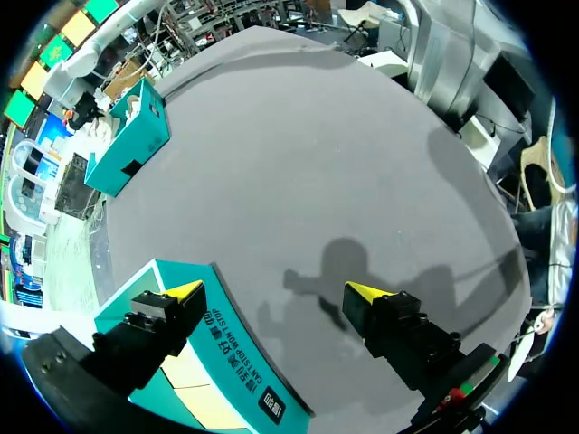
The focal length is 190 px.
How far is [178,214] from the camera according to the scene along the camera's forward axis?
0.377 m

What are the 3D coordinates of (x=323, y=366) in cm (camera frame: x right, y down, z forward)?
(6.7, 25.1, 24.2)

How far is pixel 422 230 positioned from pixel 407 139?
0.189 meters

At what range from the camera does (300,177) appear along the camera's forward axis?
13.33 inches

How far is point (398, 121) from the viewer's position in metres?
0.327

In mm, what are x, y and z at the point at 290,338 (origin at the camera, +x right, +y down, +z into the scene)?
(12, 200, 268)

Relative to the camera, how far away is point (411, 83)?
0.535 metres

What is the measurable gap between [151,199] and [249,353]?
0.426 meters

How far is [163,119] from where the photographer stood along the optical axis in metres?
0.471

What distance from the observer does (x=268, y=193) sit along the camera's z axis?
34.3 cm

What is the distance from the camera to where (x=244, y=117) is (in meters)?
0.412

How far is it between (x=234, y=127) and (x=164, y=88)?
0.618 m

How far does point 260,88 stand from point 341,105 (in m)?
0.231

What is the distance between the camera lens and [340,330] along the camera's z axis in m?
0.256

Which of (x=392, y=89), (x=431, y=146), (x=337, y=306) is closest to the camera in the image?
(x=337, y=306)

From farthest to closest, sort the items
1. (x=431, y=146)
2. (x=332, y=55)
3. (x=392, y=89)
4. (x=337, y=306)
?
(x=332, y=55)
(x=392, y=89)
(x=431, y=146)
(x=337, y=306)

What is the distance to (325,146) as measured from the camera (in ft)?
1.135

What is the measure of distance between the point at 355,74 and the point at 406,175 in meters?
0.326

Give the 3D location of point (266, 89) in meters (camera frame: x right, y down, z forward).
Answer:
(-0.045, -0.341, 0.430)

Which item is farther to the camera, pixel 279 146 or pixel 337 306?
pixel 279 146

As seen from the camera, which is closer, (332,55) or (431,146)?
(431,146)

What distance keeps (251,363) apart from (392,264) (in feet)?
0.885

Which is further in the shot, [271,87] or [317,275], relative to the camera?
[271,87]
